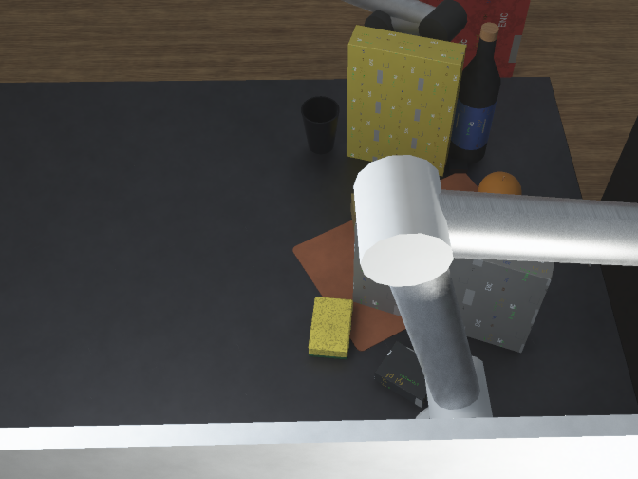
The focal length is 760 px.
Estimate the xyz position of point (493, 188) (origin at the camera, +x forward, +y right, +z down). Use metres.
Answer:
(1.373, 0.317, -0.092)

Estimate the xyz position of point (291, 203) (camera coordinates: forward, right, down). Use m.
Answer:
(1.452, -0.051, -0.068)

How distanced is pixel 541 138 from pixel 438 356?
828 millimetres

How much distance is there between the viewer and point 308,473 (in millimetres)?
736

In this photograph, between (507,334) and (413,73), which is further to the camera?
(413,73)

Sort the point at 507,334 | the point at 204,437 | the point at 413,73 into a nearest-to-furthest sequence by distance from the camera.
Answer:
the point at 204,437 < the point at 507,334 < the point at 413,73

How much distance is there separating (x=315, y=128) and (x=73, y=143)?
1.640 ft

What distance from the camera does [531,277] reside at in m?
1.08

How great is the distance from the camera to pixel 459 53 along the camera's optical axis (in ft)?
4.18

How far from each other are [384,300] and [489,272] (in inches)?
8.86

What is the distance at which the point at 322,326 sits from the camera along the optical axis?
125.5 cm

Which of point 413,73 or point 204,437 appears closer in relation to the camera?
point 204,437

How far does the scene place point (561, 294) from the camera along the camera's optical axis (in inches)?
51.94

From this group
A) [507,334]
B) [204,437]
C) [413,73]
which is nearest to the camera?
[204,437]

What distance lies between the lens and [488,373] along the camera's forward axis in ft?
4.04

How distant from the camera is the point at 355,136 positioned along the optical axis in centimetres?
146.8

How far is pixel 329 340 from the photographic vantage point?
4.066 ft

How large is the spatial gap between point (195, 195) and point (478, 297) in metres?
0.60

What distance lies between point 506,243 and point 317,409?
23.49 inches

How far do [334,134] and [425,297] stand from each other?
79.2cm

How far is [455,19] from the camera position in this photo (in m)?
1.35

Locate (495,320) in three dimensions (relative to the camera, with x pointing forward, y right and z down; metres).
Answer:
(1.204, 0.281, 0.130)
